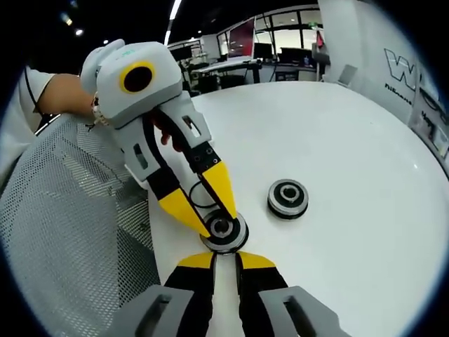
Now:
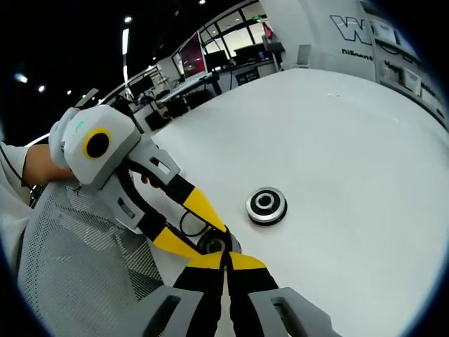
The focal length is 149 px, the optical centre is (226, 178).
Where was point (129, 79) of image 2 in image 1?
[169, 44]
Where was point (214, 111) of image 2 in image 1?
[250, 95]
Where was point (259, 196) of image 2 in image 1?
[284, 186]
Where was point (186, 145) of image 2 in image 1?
[215, 118]
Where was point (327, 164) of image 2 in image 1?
[349, 180]
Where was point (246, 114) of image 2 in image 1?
[282, 108]
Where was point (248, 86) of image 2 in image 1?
[288, 84]
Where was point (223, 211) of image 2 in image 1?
[241, 191]
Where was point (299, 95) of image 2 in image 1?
[336, 109]
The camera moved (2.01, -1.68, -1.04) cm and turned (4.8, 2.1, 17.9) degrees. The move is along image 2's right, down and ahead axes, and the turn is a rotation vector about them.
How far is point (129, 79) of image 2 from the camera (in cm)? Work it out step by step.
Match in image 1: (169, 44)
Lens distortion: too large to triangulate
Depth by eye ≈ 363.6 cm
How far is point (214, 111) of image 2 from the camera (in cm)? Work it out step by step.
Match in image 1: (250, 95)
Lens distortion: too large to triangulate
Depth by eye ≈ 45.3 cm
